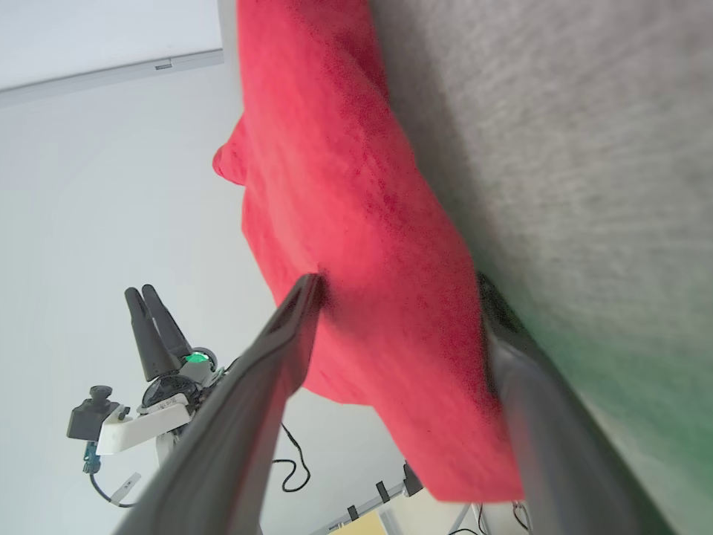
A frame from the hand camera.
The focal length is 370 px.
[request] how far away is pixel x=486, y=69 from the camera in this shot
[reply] 70 mm.
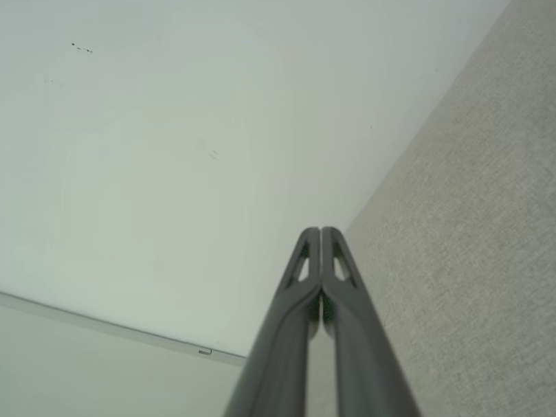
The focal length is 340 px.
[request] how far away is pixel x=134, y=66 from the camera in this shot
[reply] 597 mm.
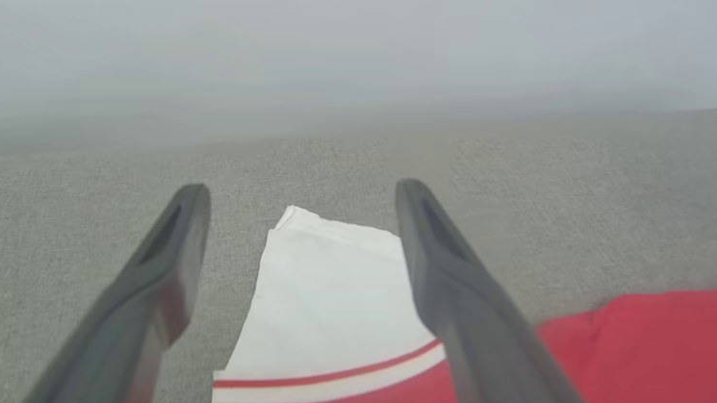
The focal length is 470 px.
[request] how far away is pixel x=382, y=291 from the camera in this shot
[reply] 311 mm.
